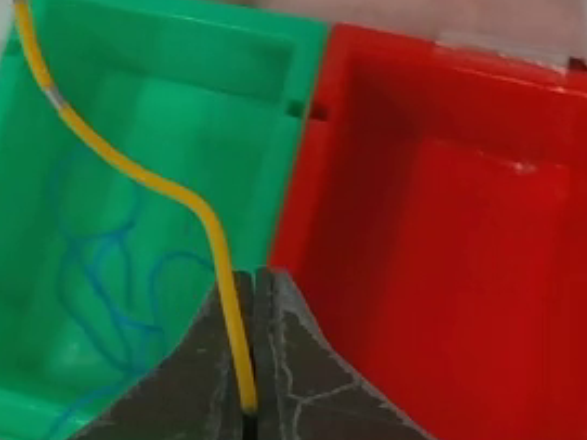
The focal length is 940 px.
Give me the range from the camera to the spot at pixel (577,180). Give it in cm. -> 38.0 cm
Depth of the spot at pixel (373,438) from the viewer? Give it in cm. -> 8.2 cm
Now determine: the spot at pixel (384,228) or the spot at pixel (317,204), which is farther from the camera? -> The spot at pixel (384,228)
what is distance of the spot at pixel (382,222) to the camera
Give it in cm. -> 39.6 cm
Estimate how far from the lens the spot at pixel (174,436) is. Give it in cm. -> 8.2 cm
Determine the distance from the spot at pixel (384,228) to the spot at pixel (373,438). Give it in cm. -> 31.6 cm
